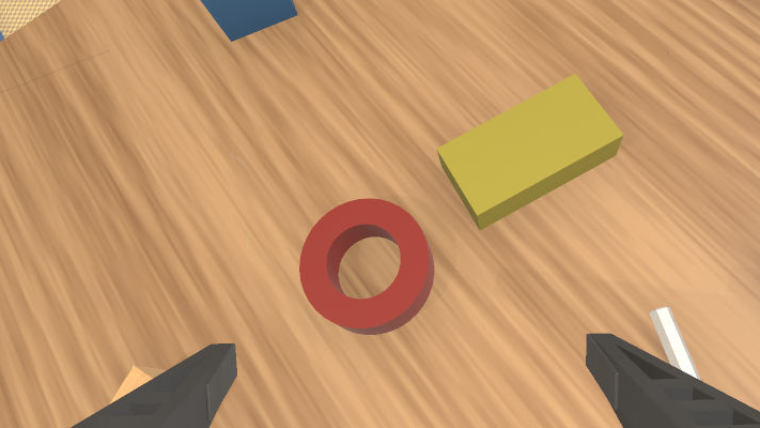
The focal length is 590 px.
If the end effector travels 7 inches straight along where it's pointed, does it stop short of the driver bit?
no

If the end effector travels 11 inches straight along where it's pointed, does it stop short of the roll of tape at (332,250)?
no

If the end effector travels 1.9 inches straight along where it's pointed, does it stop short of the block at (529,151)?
yes

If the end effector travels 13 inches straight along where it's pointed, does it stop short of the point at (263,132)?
no

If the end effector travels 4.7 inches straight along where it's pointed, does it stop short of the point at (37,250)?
yes

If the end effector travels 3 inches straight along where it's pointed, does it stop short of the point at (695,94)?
yes

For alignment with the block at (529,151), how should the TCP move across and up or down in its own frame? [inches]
right 2.0 inches and up 1.4 inches

